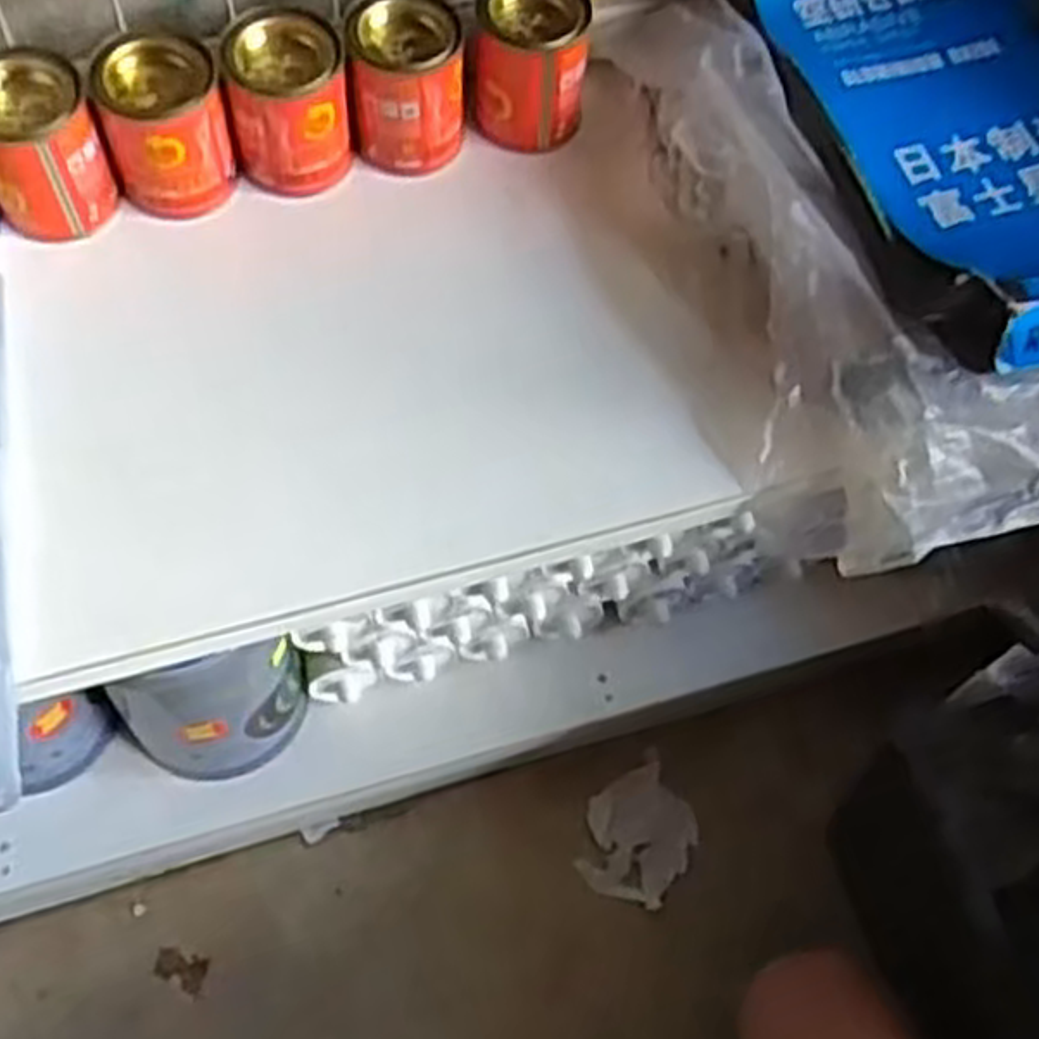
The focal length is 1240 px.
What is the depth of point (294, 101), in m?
0.57
